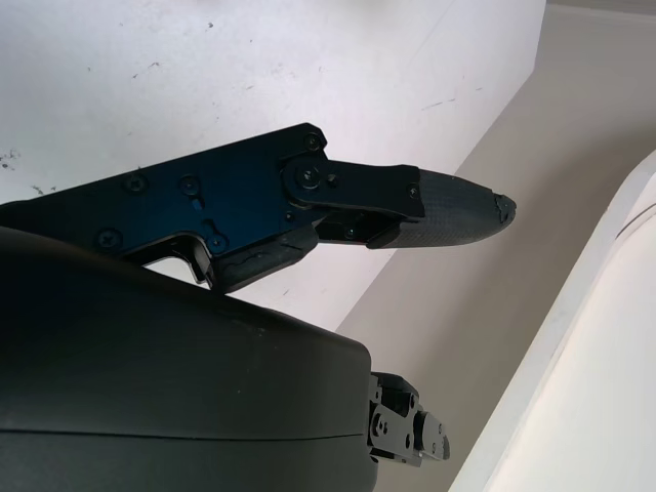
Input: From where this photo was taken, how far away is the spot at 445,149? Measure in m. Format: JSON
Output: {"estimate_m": 0.701}
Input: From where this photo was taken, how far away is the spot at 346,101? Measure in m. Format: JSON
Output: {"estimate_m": 0.433}
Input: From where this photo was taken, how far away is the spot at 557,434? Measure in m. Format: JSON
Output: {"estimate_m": 0.642}
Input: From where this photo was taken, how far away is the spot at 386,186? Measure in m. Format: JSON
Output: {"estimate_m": 0.094}
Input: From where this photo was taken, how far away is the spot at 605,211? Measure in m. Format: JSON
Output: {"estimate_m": 0.752}
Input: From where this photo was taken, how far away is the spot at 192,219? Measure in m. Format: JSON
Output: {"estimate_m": 0.078}
